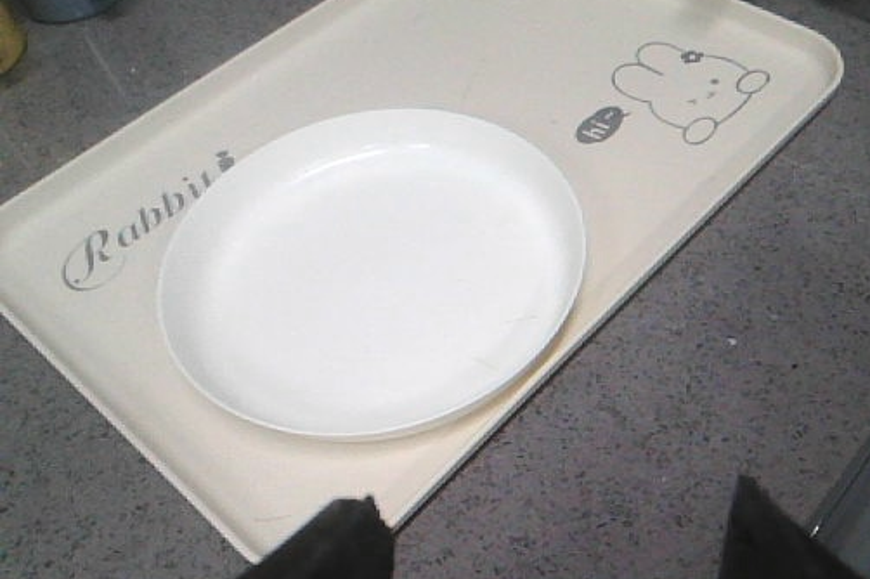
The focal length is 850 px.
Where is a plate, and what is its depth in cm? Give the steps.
Position in the image: (368, 278)
Edge pixels: (160, 274), (581, 274)
Size in pixels = 581 - 160 = 421 px
True size ≈ 18.2 cm
Distance from the camera = focal length · true size / size in pixels = 850 · 18.2 / 421 = 36.7 cm
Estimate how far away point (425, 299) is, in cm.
37.4
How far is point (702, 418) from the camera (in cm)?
33.7
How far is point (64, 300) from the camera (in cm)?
39.0
